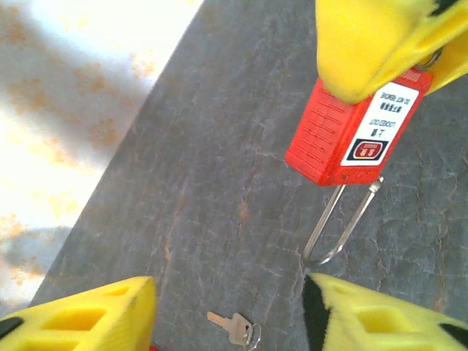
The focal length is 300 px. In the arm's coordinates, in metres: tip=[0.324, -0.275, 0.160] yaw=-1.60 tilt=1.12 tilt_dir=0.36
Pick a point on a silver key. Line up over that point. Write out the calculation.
Silver key: at (240, 329)
Where the gripper would land: (374, 324)
Error right in the picture ≈ -0.106 m
Error up in the picture ≈ 0.003 m
Picture right, in the arm's axes = (cos(yaw), sin(yaw)) = (cos(-1.60), sin(-1.60)) = (-0.029, -1.000)
Picture up, in the arm's axes = (-sin(yaw), cos(yaw)) = (1.000, -0.029)
Move = error right × picture right + error up × picture up = -0.106 × (-0.029, -1.000) + 0.003 × (1.000, -0.029) = (0.006, 0.106) m
Goal = tip + move = (0.324, -0.275) + (0.006, 0.106) = (0.330, -0.169) m
Distance to move = √(0.006² + 0.106²) = 0.106 m
Lined up before moving (within 0.02 m)? 0.106 ≥ 0.02, so no
